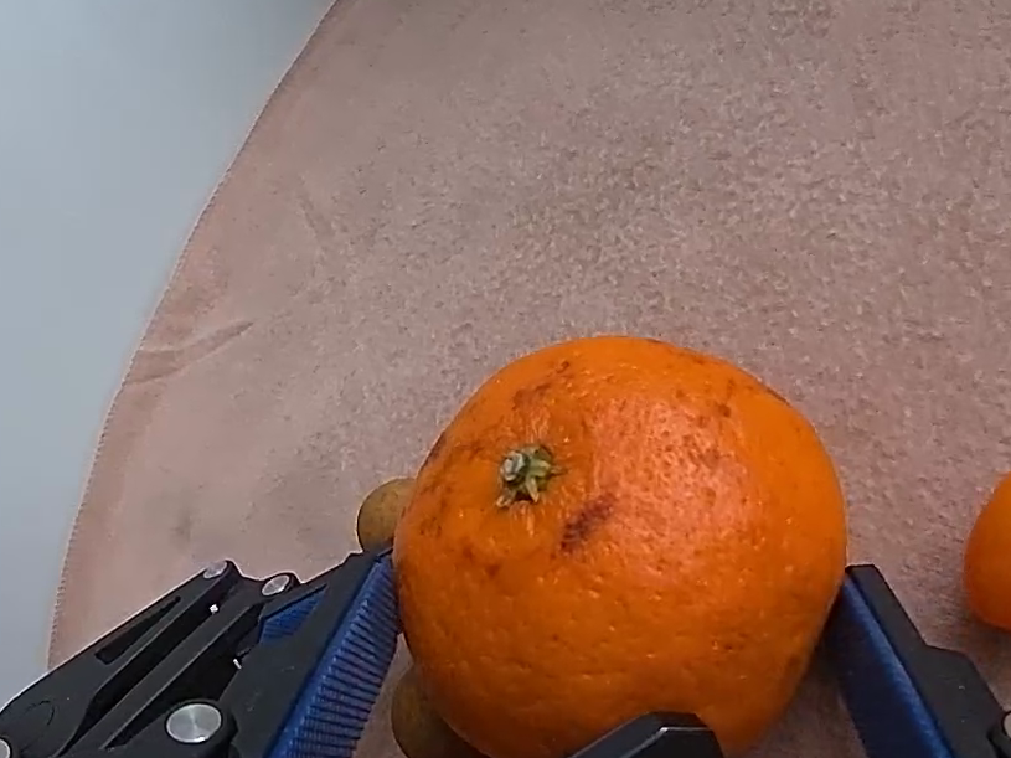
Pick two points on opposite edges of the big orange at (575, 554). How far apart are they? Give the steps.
Physical span: about 6.8 cm
Opposite edges: (395, 575), (845, 523)
Span in pixels = sqrt((845 - 395)^2 + (575 - 523)^2) = 453 px
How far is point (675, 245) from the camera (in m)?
0.171
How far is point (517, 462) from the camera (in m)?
0.104
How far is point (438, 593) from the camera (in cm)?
10.4
